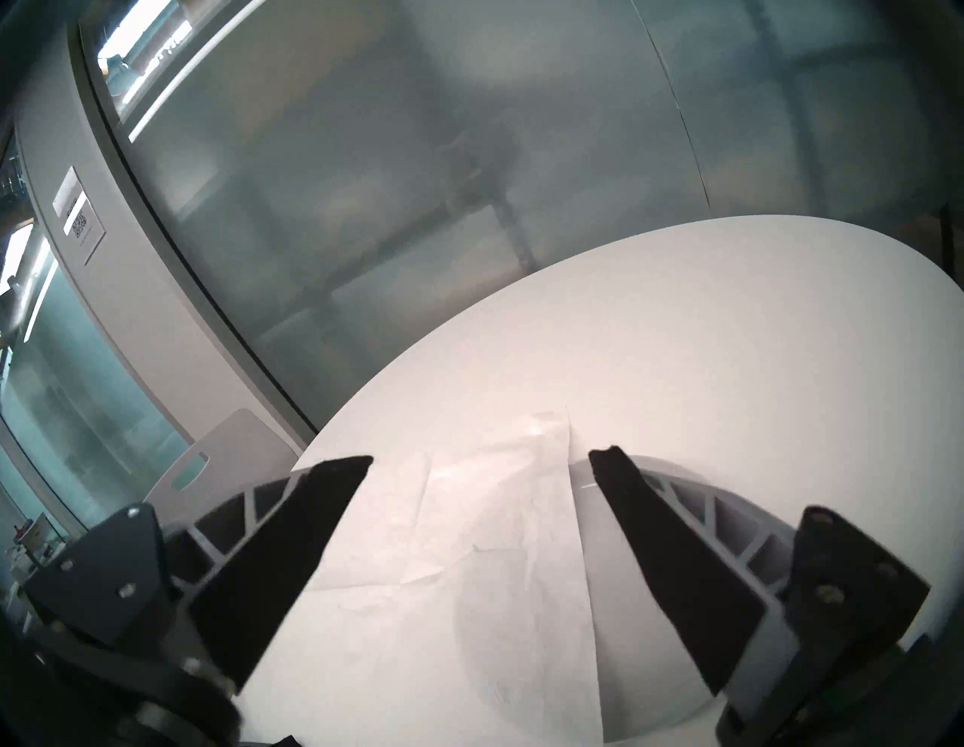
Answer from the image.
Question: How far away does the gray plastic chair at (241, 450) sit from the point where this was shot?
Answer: 37.7 inches

